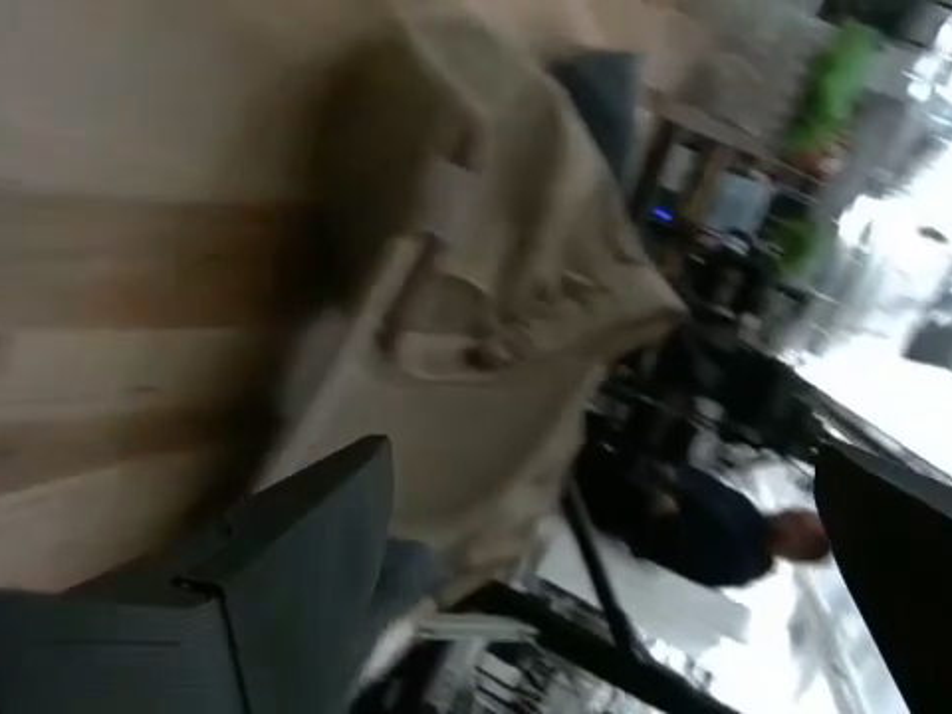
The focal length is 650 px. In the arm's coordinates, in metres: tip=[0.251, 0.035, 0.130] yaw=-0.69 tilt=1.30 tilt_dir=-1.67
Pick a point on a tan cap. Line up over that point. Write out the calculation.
Tan cap: at (502, 318)
Spot straight below the gripper: (7, 176)
Offset right in the image ≈ 0.069 m
Offset up in the image ≈ -0.178 m
Image right, in the arm's axes = (cos(yaw), sin(yaw)) = (cos(-0.69), sin(-0.69)) = (0.771, -0.637)
Image up, in the arm's axes = (-sin(yaw), cos(yaw)) = (0.637, 0.771)
Move = offset right × image right + offset up × image up = 0.069 × (0.771, -0.637) + (-0.178) × (0.637, 0.771) = (-0.060, -0.181) m
New position = tip + move = (0.251, 0.035) + (-0.060, -0.181) = (0.191, -0.146) m
Distance to move = √((-0.060)² + (-0.181)²) = 0.191 m
Lined up before the move (within 0.02 m)? 0.191 ≥ 0.02, so no
